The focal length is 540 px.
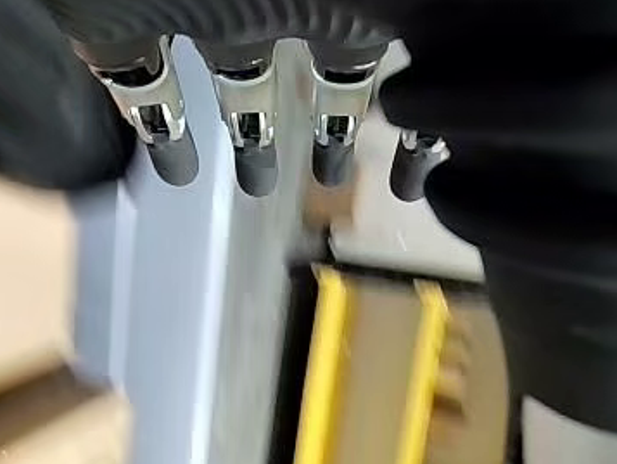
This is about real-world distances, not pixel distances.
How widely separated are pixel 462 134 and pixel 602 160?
14 mm

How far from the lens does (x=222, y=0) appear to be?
82 mm

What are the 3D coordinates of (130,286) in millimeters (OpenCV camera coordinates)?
(-133, 41, 395)

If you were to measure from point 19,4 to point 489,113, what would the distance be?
0.24m

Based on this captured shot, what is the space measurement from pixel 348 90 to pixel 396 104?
8.7 cm

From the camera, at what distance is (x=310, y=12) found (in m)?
0.08

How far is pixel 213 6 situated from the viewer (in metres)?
0.08

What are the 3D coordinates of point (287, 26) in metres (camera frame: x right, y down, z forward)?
(-0.003, -0.032, 0.089)

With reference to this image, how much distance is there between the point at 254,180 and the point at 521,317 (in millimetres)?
132

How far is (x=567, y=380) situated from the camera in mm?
62

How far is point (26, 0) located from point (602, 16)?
24.9 centimetres

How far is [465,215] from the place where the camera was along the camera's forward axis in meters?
0.07

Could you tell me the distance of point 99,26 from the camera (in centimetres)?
9.4

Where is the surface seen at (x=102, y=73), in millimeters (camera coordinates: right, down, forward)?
(-46, -35, 122)

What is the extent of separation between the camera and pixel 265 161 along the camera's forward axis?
180mm

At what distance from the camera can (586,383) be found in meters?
0.06

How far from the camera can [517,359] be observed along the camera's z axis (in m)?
0.07
